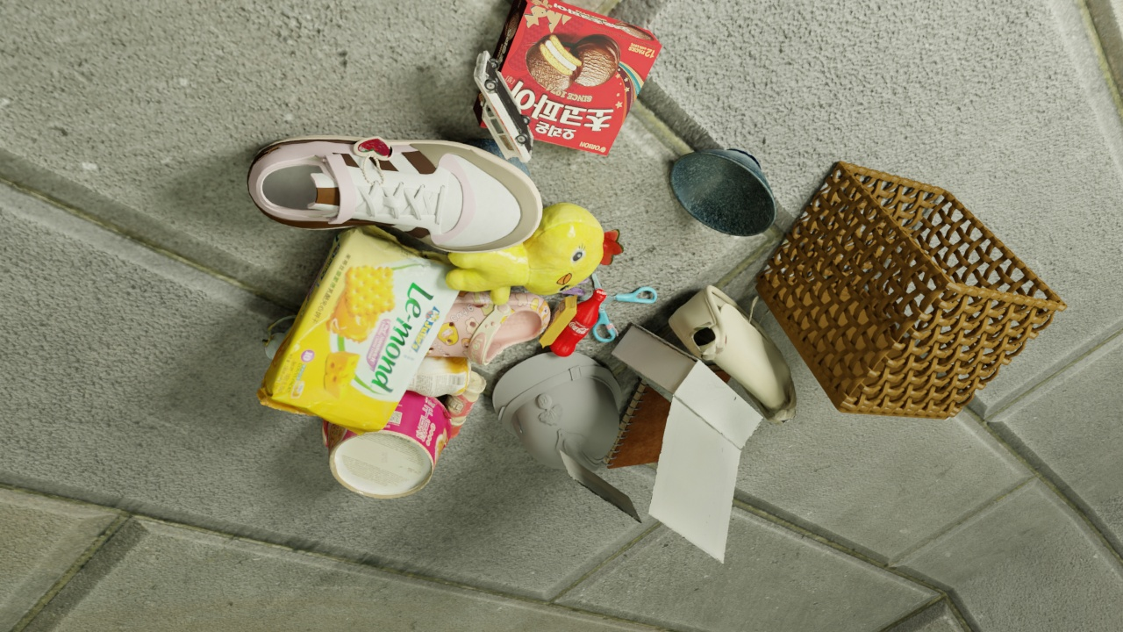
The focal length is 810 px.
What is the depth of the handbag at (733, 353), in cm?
112.6
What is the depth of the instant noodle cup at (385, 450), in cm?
109.7
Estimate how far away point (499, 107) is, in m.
0.77
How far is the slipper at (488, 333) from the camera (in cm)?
102.3
